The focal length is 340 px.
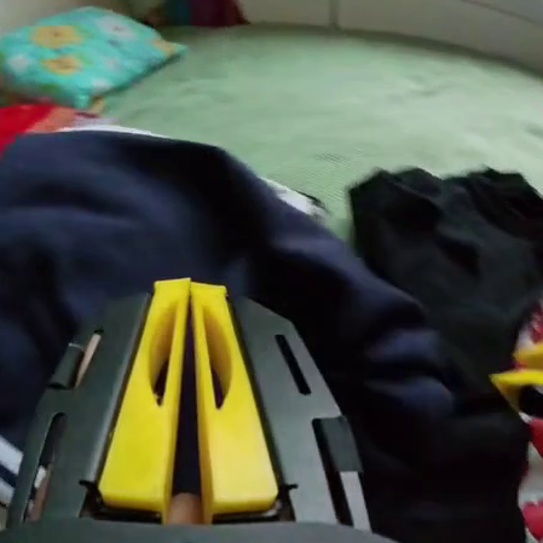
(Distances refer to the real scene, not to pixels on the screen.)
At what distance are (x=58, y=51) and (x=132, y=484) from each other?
0.86 metres

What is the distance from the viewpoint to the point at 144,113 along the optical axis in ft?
2.03

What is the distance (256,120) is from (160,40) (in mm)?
571

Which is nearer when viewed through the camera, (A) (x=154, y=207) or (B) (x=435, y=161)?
(A) (x=154, y=207)

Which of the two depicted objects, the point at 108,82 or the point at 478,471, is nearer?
the point at 478,471

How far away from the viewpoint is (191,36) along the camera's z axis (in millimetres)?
1047

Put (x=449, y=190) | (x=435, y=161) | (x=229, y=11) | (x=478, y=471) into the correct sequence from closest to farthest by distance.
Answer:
1. (x=478, y=471)
2. (x=449, y=190)
3. (x=435, y=161)
4. (x=229, y=11)

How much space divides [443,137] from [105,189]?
54.2 centimetres

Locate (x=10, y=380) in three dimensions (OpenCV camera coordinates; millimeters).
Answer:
(-153, 63, 154)

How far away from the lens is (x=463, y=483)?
0.650 ft

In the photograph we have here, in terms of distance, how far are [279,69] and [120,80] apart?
1.231 ft

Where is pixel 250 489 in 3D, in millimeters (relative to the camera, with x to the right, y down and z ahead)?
(-2, 44, 60)

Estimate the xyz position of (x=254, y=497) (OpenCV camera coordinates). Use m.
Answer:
(-0.002, 0.045, 0.059)

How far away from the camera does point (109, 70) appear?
65.0 centimetres

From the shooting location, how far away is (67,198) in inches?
8.20

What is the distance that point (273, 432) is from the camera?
7.3 cm

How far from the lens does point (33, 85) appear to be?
0.52 meters

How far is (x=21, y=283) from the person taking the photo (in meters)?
0.17

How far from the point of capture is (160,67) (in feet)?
2.69

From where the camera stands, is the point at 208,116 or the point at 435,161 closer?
the point at 435,161

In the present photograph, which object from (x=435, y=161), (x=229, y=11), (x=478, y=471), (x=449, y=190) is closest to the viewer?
(x=478, y=471)

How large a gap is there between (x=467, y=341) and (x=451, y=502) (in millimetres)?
128

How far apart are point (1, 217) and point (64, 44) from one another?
0.70 m
